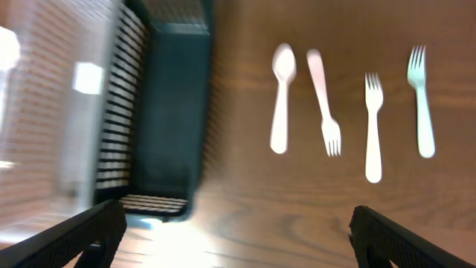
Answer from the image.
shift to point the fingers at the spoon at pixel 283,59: 73 millimetres right; 20 millimetres up
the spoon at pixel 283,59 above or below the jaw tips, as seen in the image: above
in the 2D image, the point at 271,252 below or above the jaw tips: below
